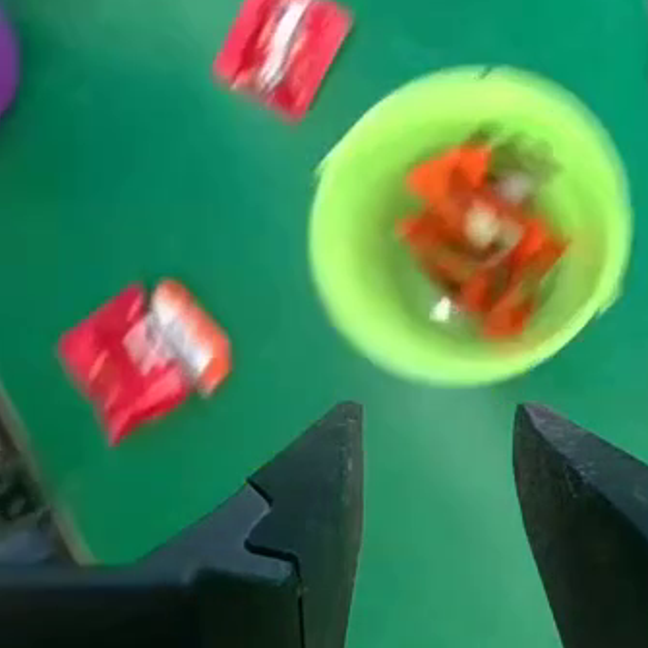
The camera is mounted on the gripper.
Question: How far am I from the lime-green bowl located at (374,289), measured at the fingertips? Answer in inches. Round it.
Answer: 10 inches

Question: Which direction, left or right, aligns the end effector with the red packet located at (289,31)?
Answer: left

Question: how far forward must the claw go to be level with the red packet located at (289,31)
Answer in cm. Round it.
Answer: 37 centimetres

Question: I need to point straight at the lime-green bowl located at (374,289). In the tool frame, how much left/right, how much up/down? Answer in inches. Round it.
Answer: left 1 inch, down 2 inches

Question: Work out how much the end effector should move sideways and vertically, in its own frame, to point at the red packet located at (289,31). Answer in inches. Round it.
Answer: left 3 inches / up 4 inches

